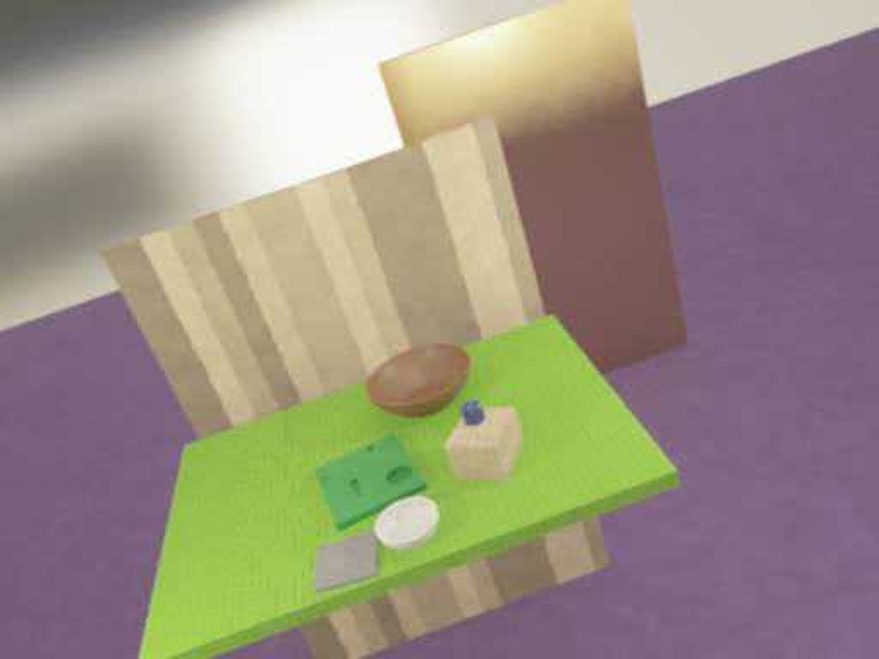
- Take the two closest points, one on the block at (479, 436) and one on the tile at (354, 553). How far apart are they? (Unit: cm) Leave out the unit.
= 14.3
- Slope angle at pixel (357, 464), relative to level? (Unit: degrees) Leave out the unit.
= 0
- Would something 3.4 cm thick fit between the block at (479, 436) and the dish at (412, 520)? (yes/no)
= Yes.
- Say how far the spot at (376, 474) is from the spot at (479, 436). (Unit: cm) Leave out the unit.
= 19.2
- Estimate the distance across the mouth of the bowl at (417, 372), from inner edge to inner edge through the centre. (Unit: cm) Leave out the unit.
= 18.8
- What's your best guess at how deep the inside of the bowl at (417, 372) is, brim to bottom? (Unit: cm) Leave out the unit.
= 5.8
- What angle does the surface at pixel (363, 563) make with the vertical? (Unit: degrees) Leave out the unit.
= 90
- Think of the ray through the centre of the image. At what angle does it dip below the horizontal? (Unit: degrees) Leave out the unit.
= 26
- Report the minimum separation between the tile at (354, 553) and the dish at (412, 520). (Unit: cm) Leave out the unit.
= 1.1
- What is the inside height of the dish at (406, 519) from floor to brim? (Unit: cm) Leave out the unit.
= 2.0
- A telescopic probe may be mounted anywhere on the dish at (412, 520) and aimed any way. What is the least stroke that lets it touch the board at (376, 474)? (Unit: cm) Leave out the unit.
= 3.3
